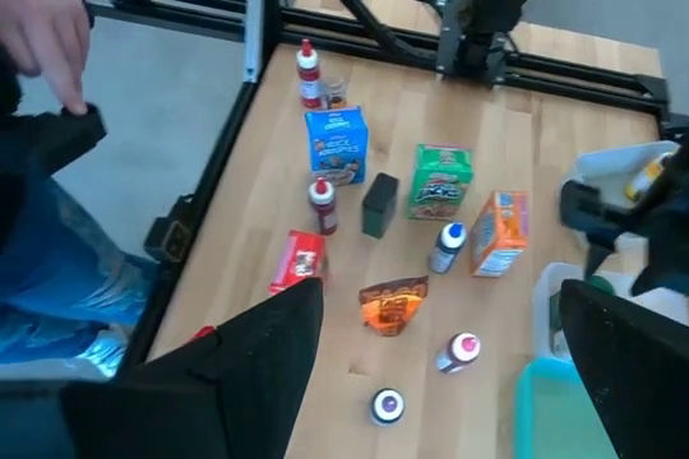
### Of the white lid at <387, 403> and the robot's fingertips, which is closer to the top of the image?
The robot's fingertips.

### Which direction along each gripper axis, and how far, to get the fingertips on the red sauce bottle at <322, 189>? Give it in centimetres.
11 centimetres to the left / 8 centimetres down / 39 centimetres forward.

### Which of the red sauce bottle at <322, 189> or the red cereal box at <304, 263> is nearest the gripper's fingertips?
The red cereal box.

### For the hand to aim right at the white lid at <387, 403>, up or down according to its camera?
Down.

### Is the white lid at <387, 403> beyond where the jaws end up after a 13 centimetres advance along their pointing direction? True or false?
True.

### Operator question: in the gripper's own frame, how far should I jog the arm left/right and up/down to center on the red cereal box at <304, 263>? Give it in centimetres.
12 centimetres to the left / 13 centimetres down.

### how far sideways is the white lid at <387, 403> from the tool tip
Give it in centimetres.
3 centimetres to the left.

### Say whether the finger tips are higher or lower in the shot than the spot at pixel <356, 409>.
Higher.

